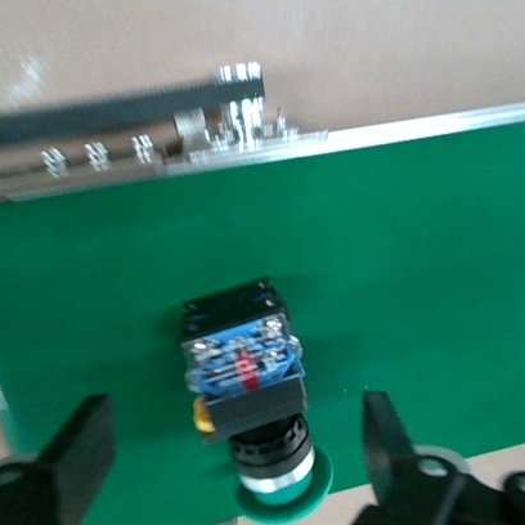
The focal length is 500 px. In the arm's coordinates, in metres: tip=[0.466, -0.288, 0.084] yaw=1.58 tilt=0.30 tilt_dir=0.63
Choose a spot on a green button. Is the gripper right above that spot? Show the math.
Green button: at (247, 378)
Spot straight below the gripper: (238, 406)
Error right in the image ≈ 0.004 m
Error up in the image ≈ 0.009 m
Image right, in the arm's axes = (cos(yaw), sin(yaw)) = (cos(1.58), sin(1.58)) = (-0.009, 1.000)
Image up, in the arm's axes = (-sin(yaw), cos(yaw)) = (-1.000, -0.009)
Move = error right × image right + error up × image up = 0.004 × (-0.009, 1.000) + 0.009 × (-1.000, -0.009) = (-0.009, 0.004) m
Goal = tip + move = (0.466, -0.288) + (-0.009, 0.004) = (0.457, -0.284) m
Distance to move = √((-0.009)² + 0.004²) = 0.010 m
Lined up (within 0.02 m)? 0.010 < 0.02, so yes
